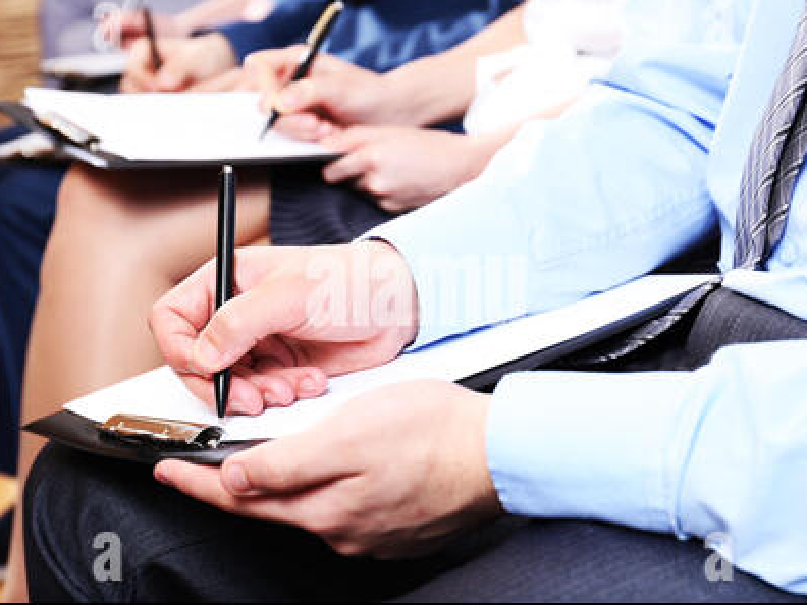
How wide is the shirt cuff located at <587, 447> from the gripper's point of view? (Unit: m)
0.080 metres
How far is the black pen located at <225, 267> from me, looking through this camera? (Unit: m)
0.733 metres
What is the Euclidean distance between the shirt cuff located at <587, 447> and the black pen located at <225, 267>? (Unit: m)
0.192 metres
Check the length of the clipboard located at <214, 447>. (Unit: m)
0.300 metres
